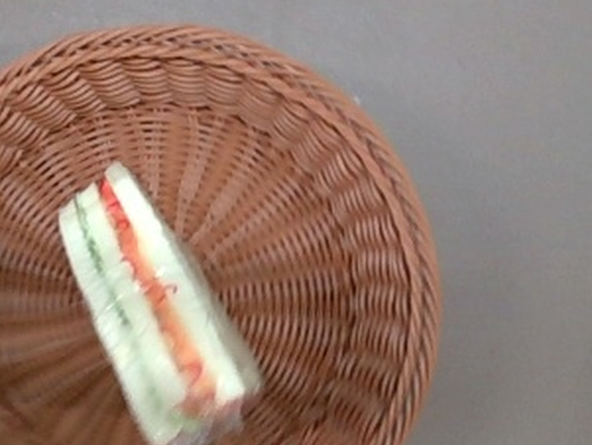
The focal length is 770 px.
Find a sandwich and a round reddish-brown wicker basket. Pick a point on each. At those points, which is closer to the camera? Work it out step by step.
Sandwich: at (152, 321), depth: about 34.4 cm
Round reddish-brown wicker basket: at (341, 209), depth: about 42.1 cm
Compare the depths: 34.4 < 42.1
Closer: sandwich
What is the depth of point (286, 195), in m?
0.425
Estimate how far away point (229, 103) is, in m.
0.409
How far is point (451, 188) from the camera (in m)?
0.437
